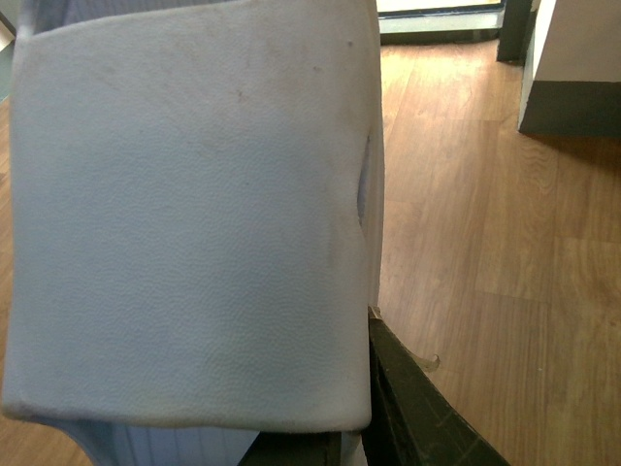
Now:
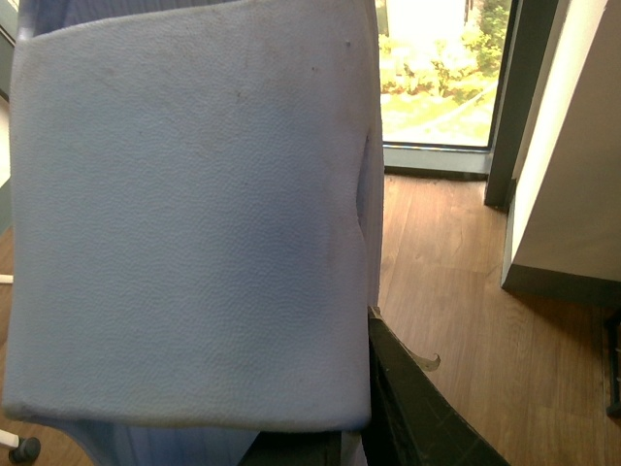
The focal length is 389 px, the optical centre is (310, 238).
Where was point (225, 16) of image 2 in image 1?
moved
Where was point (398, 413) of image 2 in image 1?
on the gripper
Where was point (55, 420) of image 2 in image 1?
on the gripper
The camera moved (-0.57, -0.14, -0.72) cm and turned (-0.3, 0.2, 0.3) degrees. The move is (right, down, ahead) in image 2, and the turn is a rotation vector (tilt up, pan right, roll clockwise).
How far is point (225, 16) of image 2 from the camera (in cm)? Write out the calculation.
Same point in image 1: it moved, so can't triangulate
Estimated depth: about 6.1 cm
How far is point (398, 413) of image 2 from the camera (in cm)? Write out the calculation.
Same point in image 1: it moves with the camera, so can't triangulate
Estimated depth: about 6.3 cm
